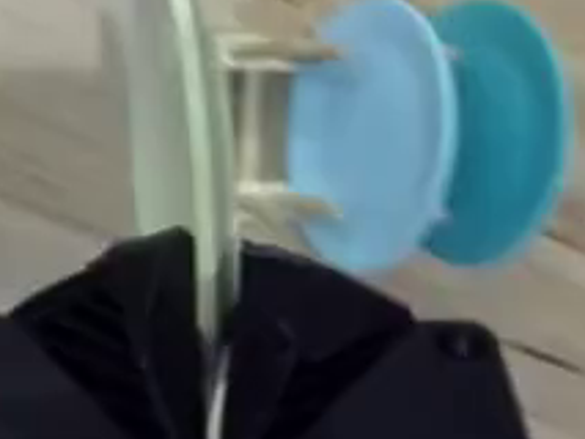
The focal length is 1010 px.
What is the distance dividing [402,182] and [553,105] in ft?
0.210

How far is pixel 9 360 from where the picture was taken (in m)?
0.144

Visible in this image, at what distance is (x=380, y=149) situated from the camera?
40.6cm

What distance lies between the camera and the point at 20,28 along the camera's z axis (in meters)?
0.421

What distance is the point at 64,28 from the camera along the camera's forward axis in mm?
428

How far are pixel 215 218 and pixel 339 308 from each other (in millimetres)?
30

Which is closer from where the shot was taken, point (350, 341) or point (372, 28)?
point (350, 341)

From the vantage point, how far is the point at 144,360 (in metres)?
0.147

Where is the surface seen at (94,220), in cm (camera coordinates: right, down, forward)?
(-8.9, 0.1, 44.2)

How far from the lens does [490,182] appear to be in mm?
421

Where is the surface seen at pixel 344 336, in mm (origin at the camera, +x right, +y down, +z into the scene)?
(8, 18, 155)

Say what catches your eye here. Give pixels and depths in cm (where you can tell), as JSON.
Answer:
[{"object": "light blue plate", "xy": [377, 135], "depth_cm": 40.8}, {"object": "dish rack", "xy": [270, 146], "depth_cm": 46.4}, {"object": "pale yellow-green plate", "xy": [177, 94]}, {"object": "teal plate", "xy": [514, 124], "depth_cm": 41.0}]

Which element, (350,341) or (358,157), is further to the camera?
(358,157)

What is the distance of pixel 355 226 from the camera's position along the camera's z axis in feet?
1.368

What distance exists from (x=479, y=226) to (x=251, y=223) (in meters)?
0.104

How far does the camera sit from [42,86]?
0.427 m

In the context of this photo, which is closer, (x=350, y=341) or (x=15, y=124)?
(x=350, y=341)

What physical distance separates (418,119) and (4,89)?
6.92 inches
